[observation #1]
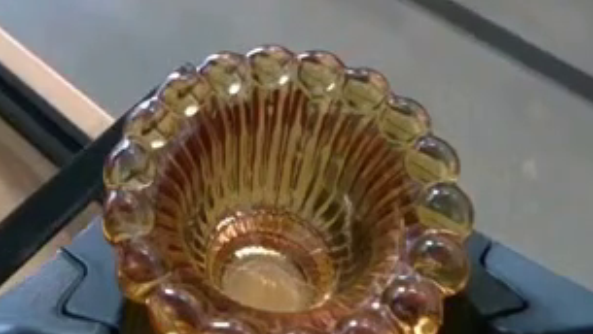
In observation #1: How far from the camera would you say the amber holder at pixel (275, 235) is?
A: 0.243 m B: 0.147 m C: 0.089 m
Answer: C
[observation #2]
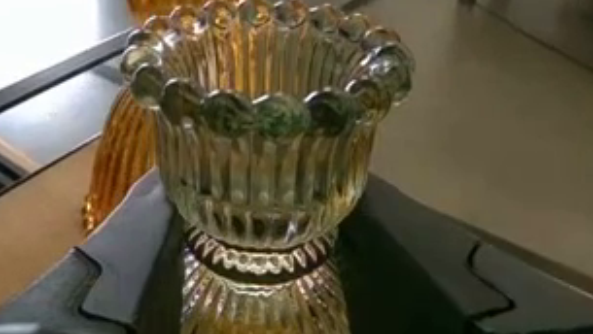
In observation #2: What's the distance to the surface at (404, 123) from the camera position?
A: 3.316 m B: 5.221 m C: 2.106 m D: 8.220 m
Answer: C
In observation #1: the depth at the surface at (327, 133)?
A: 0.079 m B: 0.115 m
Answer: A
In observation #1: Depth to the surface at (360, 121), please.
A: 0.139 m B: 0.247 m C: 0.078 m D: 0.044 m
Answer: C
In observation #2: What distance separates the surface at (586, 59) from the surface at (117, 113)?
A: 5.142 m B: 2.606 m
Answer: B
